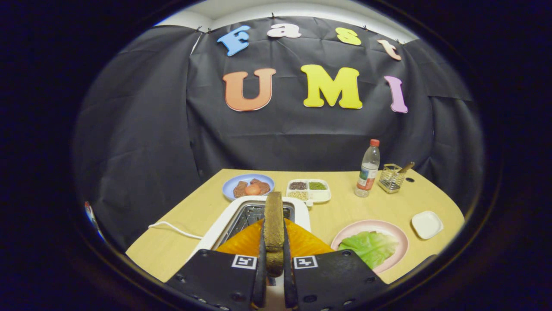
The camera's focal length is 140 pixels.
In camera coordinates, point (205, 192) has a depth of 50.2 cm.
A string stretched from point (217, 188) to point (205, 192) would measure 6.0 cm.
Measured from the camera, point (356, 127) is 71.4 cm away.
